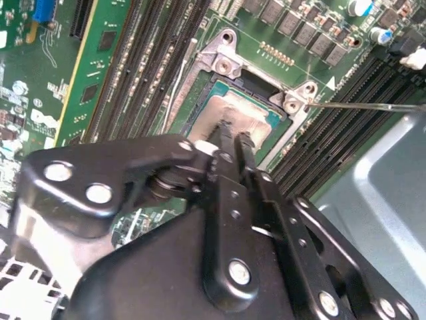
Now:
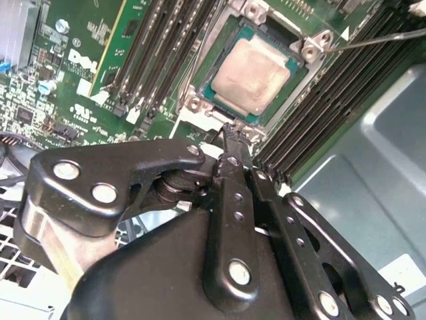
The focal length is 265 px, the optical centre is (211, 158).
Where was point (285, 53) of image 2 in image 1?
[264, 107]
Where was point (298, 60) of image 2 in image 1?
[280, 113]
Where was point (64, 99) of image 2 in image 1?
hidden
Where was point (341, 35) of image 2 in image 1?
[327, 85]
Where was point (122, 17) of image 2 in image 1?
[74, 88]
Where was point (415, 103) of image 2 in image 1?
[411, 157]
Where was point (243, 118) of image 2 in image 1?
hidden
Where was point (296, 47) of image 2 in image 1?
[277, 99]
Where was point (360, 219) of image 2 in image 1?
hidden
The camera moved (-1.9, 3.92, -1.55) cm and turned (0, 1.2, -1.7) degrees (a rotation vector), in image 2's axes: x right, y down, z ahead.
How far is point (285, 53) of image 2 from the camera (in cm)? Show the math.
Same point in image 1: (264, 107)
Lens distortion: small
Without the rotation = (264, 107) rotated by (0, -1.2, 1.7) degrees = (260, 109)
Parallax in y = 109 - 53 = 56 px
Pixels from centre = 109 - 158 = -49 px
Depth = (focal length * move down - pixels from centre * move ahead) / parallax = (265 * 3.92 - (-49) * (-1.55)) / 56 = (1038.8 - 75.95) / 56 = 962.85 / 56 = 17.2 cm
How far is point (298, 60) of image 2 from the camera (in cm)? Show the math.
Same point in image 1: (280, 113)
Lens distortion: small
Without the rotation = (280, 113) rotated by (0, -1.2, 1.7) degrees = (275, 115)
Parallax in y = 115 - 60 = 55 px
Pixels from centre = 115 - 158 = -43 px
Depth = (focal length * move down - pixels from centre * move ahead) / parallax = (265 * 3.92 - (-43) * (-1.55)) / 55 = (1038.8 - 66.65) / 55 = 972.15 / 55 = 17.7 cm
